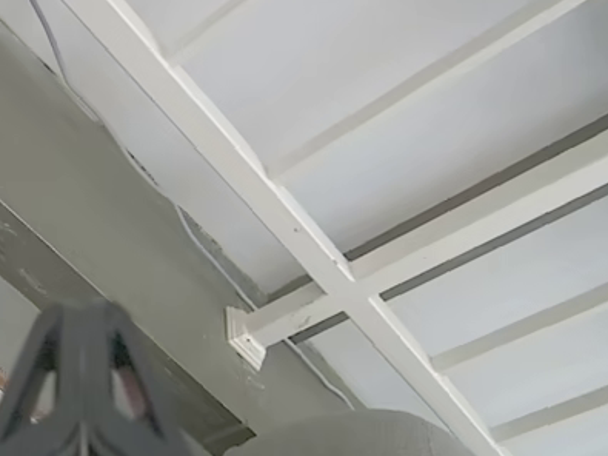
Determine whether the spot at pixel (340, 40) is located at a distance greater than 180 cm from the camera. no
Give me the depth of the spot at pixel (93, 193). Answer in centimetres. Roughly 92.7 cm from the viewpoint.
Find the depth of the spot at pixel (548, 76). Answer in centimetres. I'd say 115.2 cm.
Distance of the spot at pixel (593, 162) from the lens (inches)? Looks like 38.3 in.
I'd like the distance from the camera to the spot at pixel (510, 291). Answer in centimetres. Depth: 131.8 cm.
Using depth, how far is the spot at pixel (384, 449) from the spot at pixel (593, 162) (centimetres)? Around 43.8 cm.
